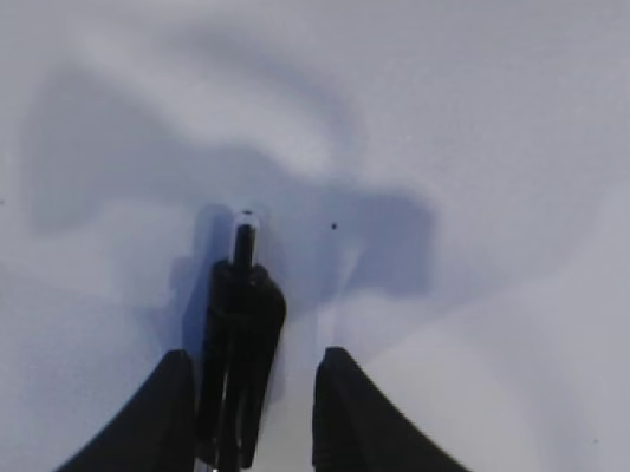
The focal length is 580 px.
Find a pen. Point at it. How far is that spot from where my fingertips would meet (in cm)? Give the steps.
Where the fingertips would meet: pixel (251, 367), depth ≈ 12.1 cm
Pen: pixel (246, 312), depth ≈ 11.1 cm
Forward = object depth − fingertip depth = 11.1 − 12.1 = -1.0 cm
Right of the fingertips ≈ -0.1 cm
Down from the fingertips ≈ -1.3 cm
Total distance = √(forward² + right² + down²) = √((-1.0)² + (-0.1)² + (-1.3)²) = 1.6 cm
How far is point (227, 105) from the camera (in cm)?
10.7
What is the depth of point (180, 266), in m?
0.117
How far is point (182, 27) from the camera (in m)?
0.102
